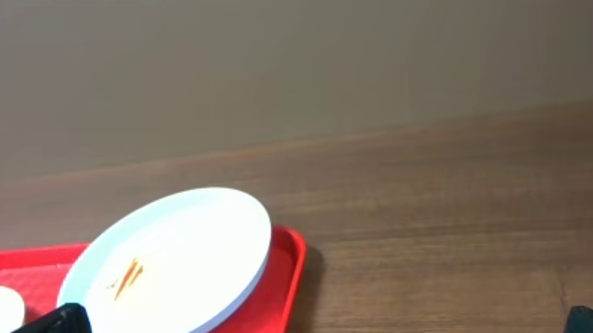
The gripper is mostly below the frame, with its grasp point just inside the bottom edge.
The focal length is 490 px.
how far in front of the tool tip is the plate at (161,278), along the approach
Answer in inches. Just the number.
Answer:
10.3
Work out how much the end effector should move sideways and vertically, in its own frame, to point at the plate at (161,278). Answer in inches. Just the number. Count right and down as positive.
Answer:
[-5.7, 8.0]
